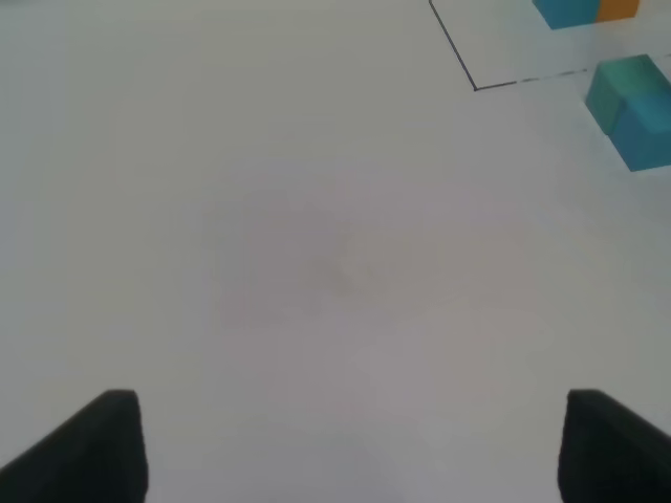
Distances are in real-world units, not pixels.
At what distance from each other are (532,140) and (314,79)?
0.617 ft

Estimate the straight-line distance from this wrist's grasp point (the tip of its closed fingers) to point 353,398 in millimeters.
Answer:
250

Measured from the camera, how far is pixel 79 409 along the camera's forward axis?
366 millimetres

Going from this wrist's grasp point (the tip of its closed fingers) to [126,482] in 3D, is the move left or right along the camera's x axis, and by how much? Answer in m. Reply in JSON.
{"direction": "left", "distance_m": 0.041}

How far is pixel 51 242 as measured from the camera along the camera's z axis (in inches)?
17.30

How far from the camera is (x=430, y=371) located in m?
0.377

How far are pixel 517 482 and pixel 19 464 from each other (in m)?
0.297

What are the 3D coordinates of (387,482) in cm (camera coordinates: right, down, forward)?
(2.4, 12.0, 33.9)

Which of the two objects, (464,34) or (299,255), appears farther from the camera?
(464,34)

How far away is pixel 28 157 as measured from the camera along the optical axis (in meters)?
0.489

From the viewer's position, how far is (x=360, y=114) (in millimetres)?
516

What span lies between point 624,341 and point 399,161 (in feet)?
0.658

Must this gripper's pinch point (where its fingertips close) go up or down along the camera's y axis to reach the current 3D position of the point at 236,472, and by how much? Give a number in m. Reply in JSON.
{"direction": "down", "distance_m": 0.086}

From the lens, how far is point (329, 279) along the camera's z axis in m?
0.419

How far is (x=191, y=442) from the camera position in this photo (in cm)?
35.4

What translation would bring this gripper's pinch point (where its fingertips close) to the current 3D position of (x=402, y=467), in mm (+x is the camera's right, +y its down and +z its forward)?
(29, 84, 220)

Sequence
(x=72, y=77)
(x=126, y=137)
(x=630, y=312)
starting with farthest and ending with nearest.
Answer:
(x=72, y=77) → (x=126, y=137) → (x=630, y=312)

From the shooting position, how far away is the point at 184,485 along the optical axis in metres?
0.340

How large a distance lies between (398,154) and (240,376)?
21.3 cm

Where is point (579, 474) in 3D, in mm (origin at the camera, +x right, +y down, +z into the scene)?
(43, 39, 115)

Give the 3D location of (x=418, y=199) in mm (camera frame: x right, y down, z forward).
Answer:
(56, -41, 460)

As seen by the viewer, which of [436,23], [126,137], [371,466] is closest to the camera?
[371,466]

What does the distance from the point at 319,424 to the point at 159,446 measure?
0.088 meters

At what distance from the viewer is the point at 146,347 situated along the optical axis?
0.390 meters

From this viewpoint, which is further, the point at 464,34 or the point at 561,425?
the point at 464,34

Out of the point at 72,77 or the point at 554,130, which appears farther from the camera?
the point at 72,77

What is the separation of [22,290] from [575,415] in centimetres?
38.9
